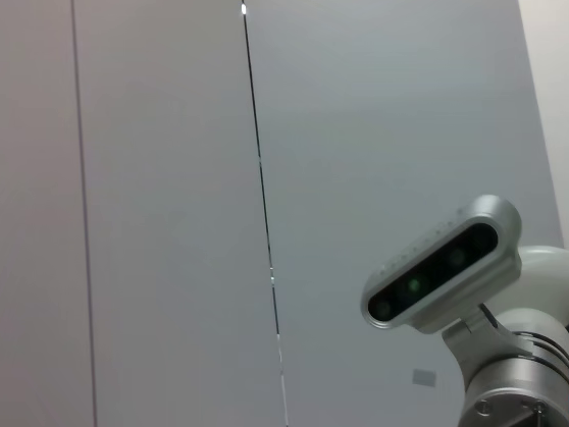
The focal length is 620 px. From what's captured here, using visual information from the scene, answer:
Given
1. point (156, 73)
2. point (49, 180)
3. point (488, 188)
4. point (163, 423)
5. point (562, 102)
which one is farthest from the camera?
point (562, 102)

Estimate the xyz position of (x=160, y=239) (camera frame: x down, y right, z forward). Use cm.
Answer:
(2.9, -13.6, 68.3)

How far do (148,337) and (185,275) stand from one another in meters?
0.106

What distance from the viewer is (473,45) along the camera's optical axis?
0.876 metres

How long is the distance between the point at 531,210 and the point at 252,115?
0.430m

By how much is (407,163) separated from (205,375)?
410 mm

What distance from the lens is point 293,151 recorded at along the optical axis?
94.6 cm

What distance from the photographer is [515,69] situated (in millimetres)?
861

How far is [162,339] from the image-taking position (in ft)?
2.146

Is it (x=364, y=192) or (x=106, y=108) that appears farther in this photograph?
(x=364, y=192)

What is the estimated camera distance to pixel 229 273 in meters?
0.829

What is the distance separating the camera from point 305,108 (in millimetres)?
945

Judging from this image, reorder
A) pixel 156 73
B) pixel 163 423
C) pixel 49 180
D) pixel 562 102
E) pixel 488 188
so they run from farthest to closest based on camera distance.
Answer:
pixel 562 102 > pixel 488 188 > pixel 156 73 > pixel 163 423 > pixel 49 180

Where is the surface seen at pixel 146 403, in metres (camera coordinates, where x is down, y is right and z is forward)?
(0.187, -0.136, 0.610)

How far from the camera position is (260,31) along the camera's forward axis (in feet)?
3.197

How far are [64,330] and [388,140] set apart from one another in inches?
21.55

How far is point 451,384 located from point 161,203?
1.502 ft

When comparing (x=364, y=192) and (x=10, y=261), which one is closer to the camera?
(x=10, y=261)

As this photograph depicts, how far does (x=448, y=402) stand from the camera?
83.7cm

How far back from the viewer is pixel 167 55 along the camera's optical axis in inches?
30.08

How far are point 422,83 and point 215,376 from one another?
49.7cm

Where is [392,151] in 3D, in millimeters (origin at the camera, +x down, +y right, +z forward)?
(-90, 155, 900)

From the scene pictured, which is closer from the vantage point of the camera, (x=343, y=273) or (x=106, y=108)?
(x=106, y=108)
